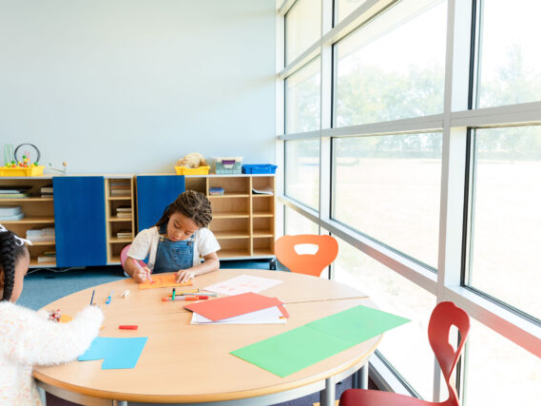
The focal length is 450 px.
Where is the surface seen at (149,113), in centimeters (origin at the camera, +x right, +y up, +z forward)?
(-142, 105, 530)

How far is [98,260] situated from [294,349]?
12.9ft

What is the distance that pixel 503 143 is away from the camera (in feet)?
5.49

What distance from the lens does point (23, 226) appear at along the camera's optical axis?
520cm

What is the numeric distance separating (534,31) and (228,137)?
4237 mm

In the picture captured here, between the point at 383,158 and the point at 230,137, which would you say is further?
the point at 230,137

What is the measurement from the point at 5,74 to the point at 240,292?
4462 millimetres

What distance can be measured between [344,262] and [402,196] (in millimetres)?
1085

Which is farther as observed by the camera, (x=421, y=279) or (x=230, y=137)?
(x=230, y=137)

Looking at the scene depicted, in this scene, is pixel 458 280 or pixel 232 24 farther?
pixel 232 24

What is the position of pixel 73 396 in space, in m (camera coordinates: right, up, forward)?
(-0.56, -0.55, 1.28)

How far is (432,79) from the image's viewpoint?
2201 millimetres

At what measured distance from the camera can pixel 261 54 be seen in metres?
5.42

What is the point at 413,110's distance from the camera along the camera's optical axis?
235 centimetres

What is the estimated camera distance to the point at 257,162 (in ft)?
18.3

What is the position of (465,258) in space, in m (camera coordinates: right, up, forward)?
(0.83, -0.23, 1.90)

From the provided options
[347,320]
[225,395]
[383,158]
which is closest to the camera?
[225,395]

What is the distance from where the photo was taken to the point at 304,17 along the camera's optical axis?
4575mm

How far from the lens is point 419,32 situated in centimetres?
232

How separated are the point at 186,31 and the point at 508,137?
175 inches

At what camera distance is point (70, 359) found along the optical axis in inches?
54.1

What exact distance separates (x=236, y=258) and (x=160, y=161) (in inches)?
58.3

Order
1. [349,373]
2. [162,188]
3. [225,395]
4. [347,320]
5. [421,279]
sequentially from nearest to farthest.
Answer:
1. [225,395]
2. [349,373]
3. [347,320]
4. [421,279]
5. [162,188]
